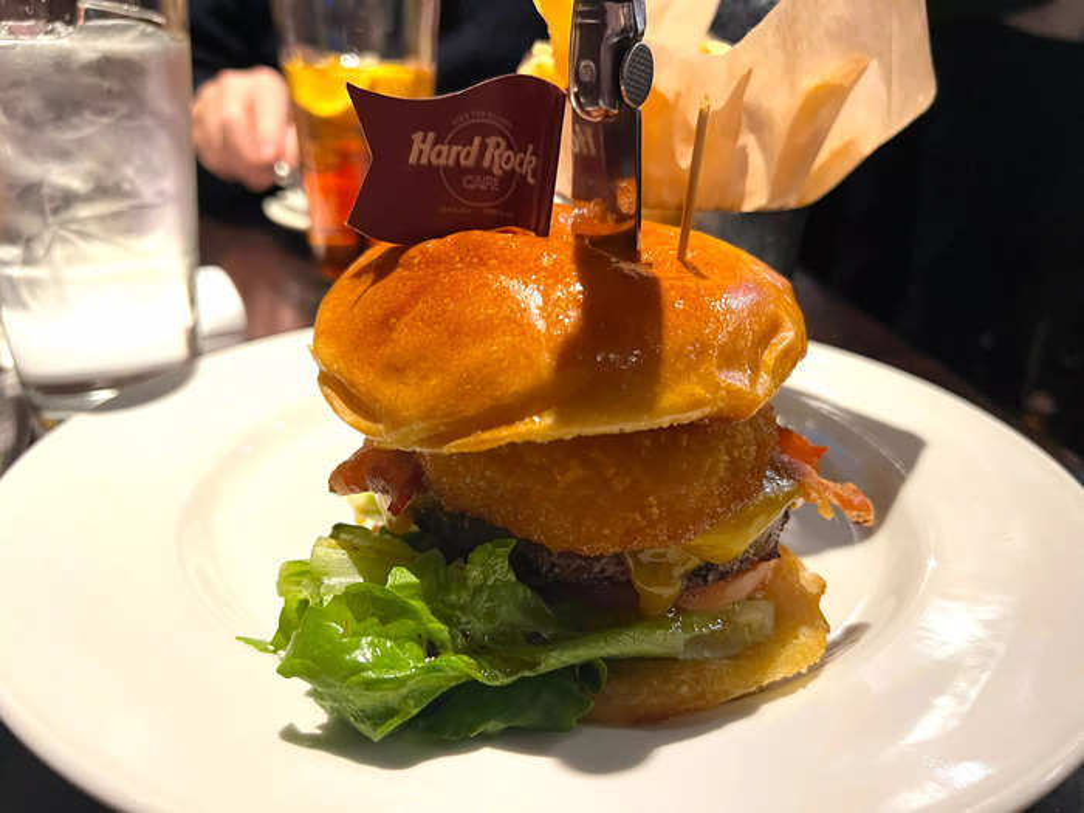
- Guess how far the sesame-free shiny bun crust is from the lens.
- 33.2 cm.
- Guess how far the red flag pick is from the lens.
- 35.8 cm.
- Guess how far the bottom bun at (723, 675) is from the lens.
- 35.3 cm.
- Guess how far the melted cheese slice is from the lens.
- 36.1 cm.
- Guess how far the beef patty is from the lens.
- 36.3 cm.
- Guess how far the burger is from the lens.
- 34.9 cm.
